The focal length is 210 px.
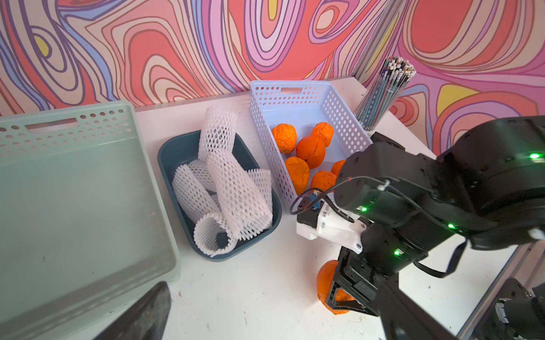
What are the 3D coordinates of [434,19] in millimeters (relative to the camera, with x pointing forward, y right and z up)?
(641, 485, 420)

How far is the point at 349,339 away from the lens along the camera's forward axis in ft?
1.124

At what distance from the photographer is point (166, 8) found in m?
0.444

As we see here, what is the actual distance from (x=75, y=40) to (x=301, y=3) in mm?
523

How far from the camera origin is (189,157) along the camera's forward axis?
18.05 inches

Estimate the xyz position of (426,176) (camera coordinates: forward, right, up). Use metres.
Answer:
(0.185, 0.134, -0.005)

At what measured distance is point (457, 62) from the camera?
0.621 m

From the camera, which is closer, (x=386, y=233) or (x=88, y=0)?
(x=386, y=233)

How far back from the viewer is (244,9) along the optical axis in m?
0.524

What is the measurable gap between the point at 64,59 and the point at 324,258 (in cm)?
62.0

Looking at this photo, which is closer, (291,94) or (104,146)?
(104,146)

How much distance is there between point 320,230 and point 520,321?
1.473ft

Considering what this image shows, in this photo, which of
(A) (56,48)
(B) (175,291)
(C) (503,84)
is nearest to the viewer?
(B) (175,291)

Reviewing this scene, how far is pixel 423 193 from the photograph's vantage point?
180mm

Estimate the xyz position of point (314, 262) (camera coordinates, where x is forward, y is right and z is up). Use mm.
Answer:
(402, 81, -166)

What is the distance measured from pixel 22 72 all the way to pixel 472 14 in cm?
103.1

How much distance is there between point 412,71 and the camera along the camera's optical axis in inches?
21.44

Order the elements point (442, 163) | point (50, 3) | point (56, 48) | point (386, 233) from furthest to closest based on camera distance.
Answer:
point (56, 48)
point (50, 3)
point (386, 233)
point (442, 163)

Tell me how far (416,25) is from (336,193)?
752 millimetres

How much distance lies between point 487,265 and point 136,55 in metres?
0.911

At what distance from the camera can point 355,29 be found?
2.412 feet

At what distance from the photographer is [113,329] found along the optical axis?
0.066 m

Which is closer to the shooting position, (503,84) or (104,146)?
(104,146)
